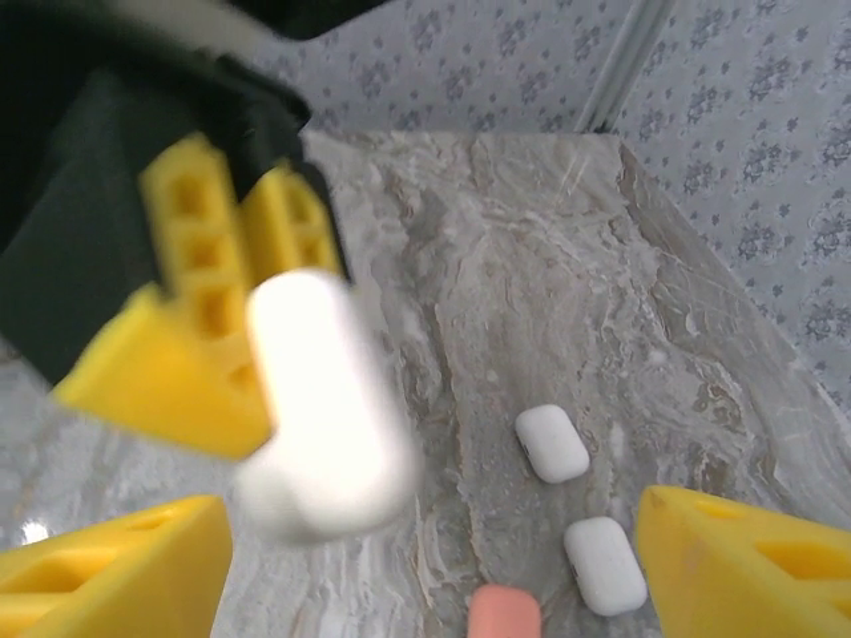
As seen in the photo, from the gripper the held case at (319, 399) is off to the left.
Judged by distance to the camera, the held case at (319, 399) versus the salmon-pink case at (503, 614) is closer.
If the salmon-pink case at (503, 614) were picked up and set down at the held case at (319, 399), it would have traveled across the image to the left.
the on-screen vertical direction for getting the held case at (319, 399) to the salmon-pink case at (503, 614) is down
